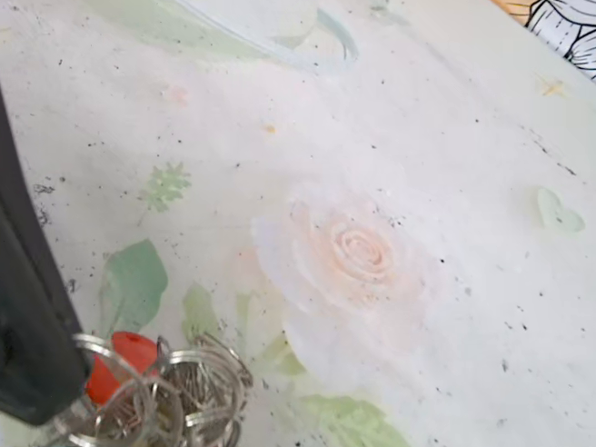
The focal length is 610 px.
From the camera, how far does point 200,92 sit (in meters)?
0.366

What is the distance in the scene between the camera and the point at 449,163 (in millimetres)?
419

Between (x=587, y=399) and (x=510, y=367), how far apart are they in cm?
4.2

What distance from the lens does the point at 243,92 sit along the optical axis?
0.381m

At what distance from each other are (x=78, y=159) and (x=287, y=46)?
0.600 ft

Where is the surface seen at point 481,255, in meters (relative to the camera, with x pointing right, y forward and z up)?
(0.102, 0.382, -0.015)

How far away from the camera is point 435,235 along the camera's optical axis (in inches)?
14.81

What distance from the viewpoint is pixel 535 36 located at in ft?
1.988

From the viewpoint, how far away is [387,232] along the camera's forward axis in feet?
1.187

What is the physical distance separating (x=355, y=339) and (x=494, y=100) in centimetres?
24.9

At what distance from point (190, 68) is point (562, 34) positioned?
382 millimetres

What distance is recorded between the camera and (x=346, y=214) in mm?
357

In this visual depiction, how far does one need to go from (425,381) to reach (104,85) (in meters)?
0.225

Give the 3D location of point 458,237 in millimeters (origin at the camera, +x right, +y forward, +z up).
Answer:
(90, 382, -6)

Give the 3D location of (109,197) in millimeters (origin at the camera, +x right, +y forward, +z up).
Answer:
(-97, 299, 12)

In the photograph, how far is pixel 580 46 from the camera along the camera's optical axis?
58.7 cm

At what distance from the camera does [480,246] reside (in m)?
0.385
